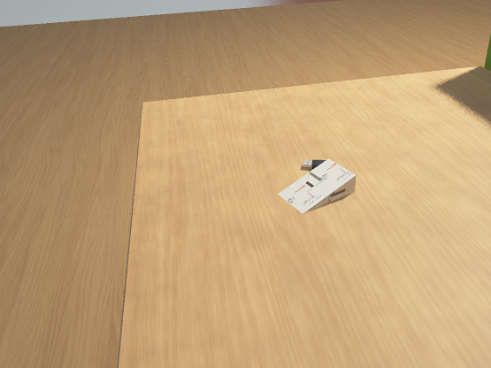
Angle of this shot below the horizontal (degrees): 32°
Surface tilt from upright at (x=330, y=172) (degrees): 74°
